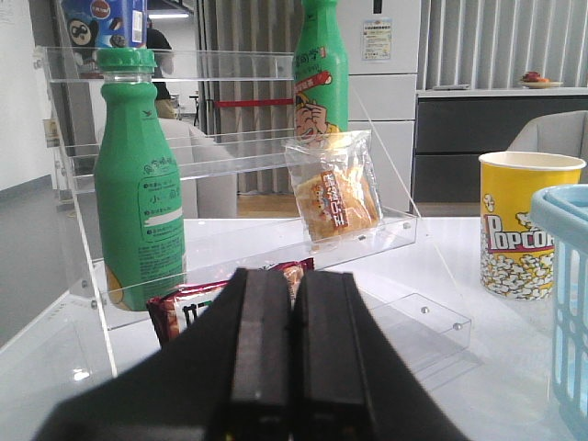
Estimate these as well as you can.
Q: Roughly how far is the spot at (40,352) from the spot at (457,236) in the actual scene, in meters? Leave out the unit.
A: 0.665
Q: Which lies at a shorter distance from the camera: the spot at (254,334) or the spot at (174,236)?
A: spot at (254,334)
Q: Depth-wise, which is further back, the spot at (146,162) or the spot at (91,399)?
A: spot at (146,162)
Q: Calculate the distance from the spot at (174,236) to the spot at (146,162). Report lengths in meters. Leave out the unit.
A: 0.065
Q: What's the camera's distance to the spot at (432,403), in meters? Leave out the unit.
A: 0.072
Q: Distance, the spot at (91,399) to the spot at (254,334), in meters? Leave out the unit.
A: 0.031
